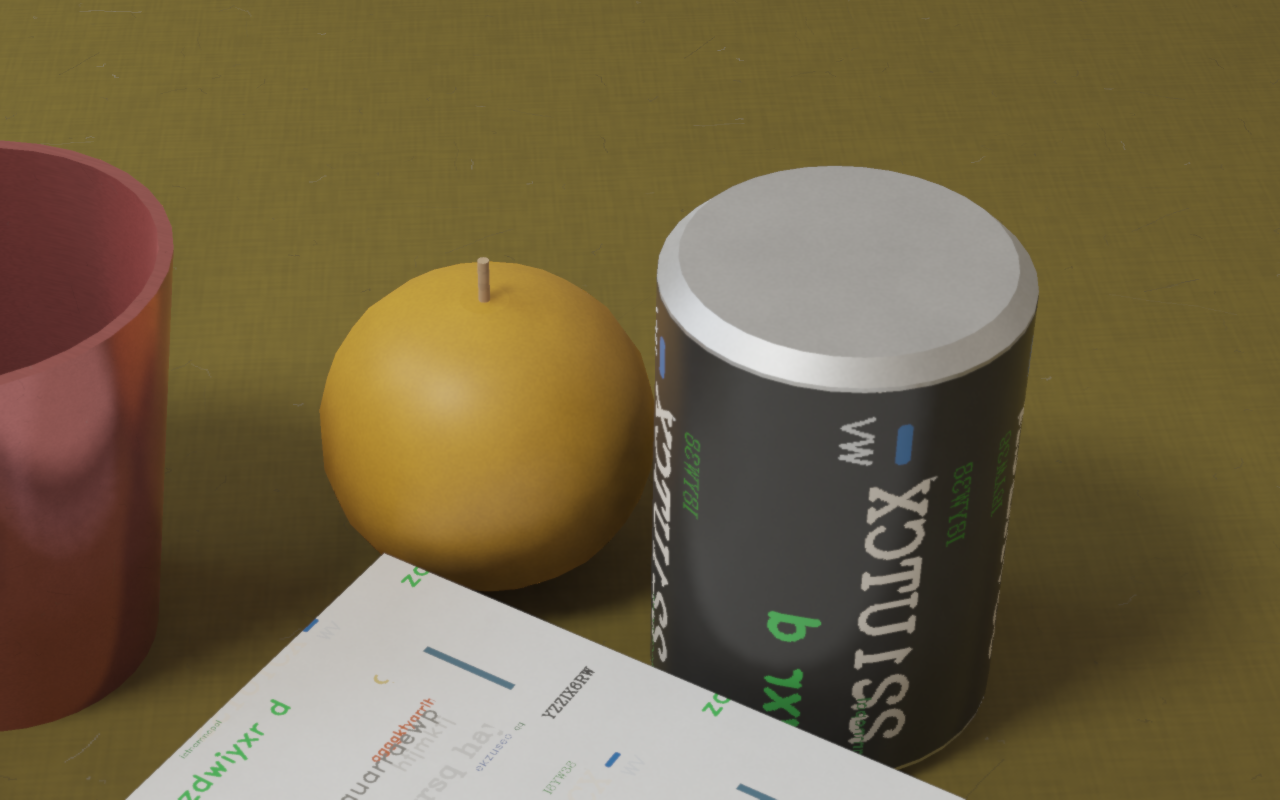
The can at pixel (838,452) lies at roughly 460 millimeters from the camera.
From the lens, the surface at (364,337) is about 538 millimeters away.
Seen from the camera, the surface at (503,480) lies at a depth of 521 millimeters.
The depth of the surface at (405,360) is 526 millimeters.
